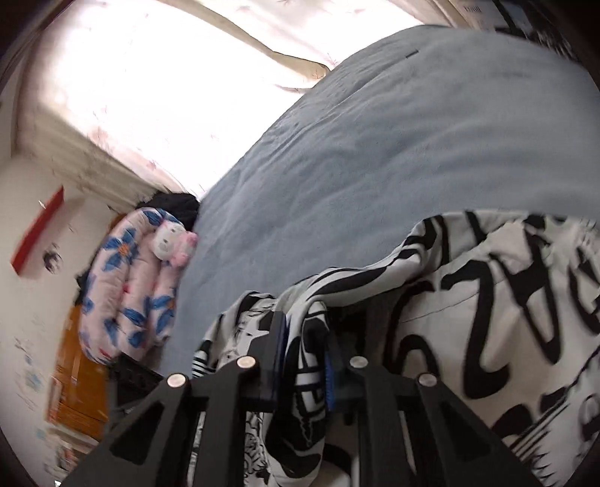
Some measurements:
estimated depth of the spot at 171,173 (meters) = 1.033
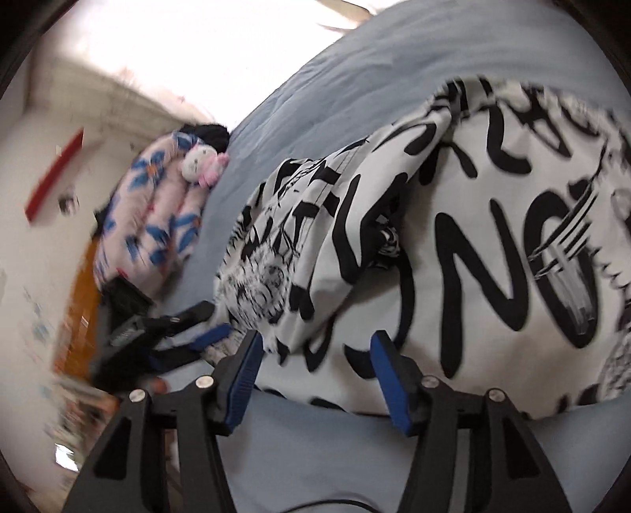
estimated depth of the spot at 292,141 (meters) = 0.463
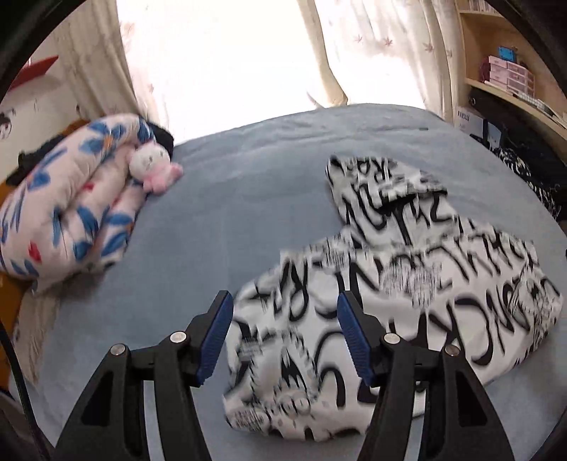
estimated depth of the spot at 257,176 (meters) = 0.565
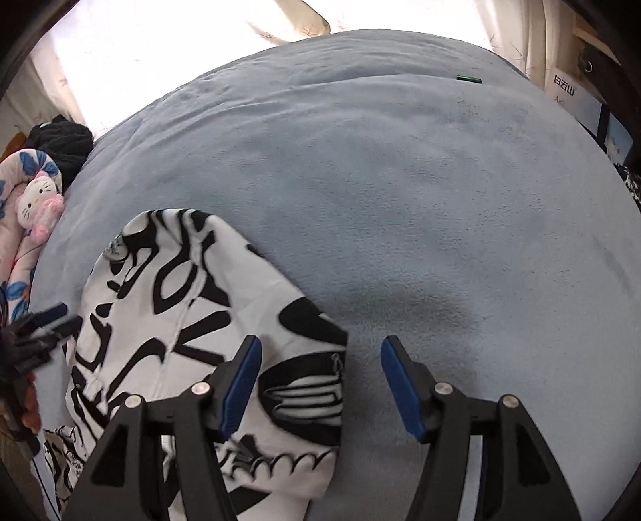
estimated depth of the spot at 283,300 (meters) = 0.132
